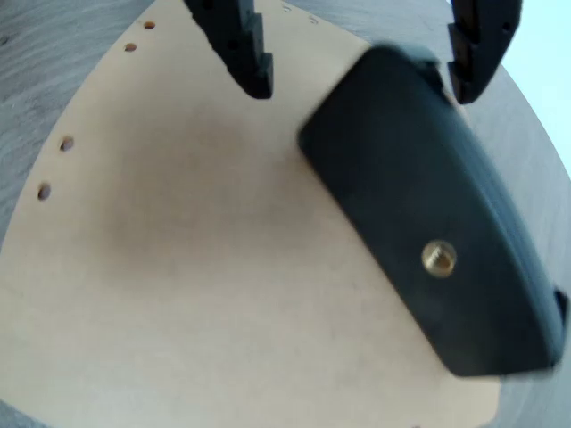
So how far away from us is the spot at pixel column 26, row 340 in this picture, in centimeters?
roughly 10.1 centimeters
